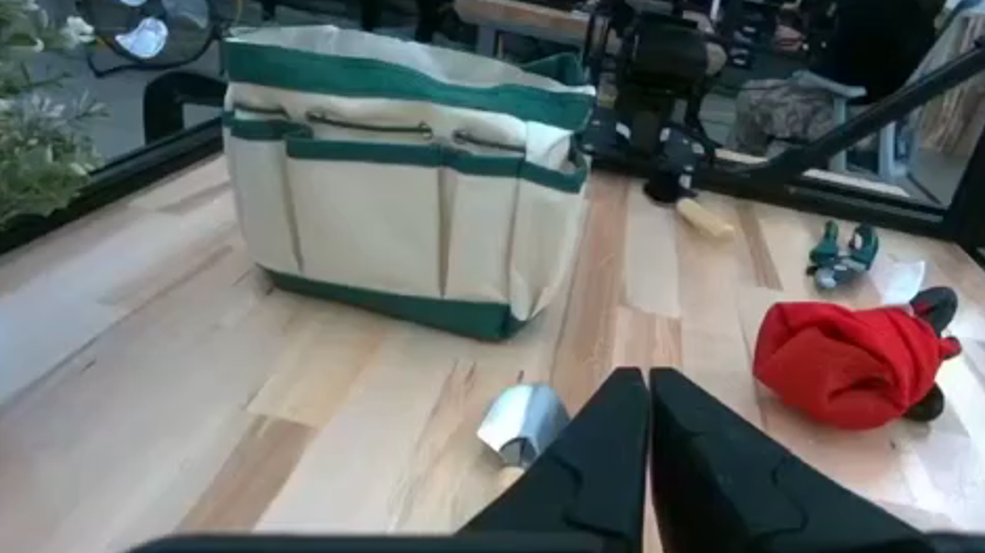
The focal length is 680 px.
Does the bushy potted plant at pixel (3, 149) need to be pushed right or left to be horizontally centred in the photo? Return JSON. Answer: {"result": "right"}
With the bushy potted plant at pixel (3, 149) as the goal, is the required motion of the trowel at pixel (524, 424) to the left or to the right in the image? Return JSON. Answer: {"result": "left"}
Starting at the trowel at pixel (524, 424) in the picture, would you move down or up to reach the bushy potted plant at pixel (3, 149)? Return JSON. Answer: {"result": "up"}
